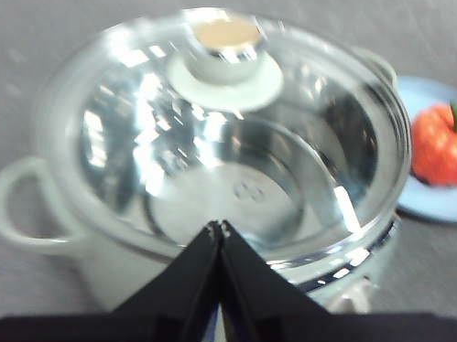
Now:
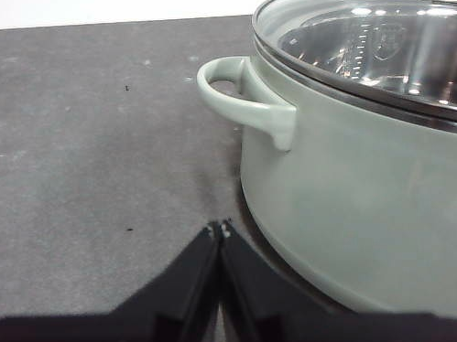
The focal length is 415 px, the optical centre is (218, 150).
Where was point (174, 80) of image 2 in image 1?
[4, 100]
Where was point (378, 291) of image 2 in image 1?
out of view
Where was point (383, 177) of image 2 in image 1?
hidden
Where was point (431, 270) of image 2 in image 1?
hidden
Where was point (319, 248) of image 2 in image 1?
hidden
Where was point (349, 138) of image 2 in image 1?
[125, 265]
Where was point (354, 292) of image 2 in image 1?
hidden
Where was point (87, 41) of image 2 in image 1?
out of view
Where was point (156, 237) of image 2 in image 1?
[3, 307]
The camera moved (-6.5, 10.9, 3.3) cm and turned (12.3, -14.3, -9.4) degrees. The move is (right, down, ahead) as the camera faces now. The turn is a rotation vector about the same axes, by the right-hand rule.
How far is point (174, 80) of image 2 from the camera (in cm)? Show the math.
In image 1: (4, 100)
Lens distortion: small
Without the rotation = (4, 100) rotated by (-12.3, 14.3, 9.4) degrees = (126, 167)
Parallax in y = 167 - 80 = 87 px
Pixels from centre = 167 - 150 = 17 px
Depth = (focal length × move down - pixels from centre × move ahead) / parallax = (415 × 10.9 - 17 × 3.3) / 87 = (4523.5 - 56.1) / 87 = 4467.4 / 87 = 51.3 cm
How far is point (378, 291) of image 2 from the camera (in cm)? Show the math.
In image 1: out of view, so can't triangulate
Depth by eye ≈ 20.6 cm
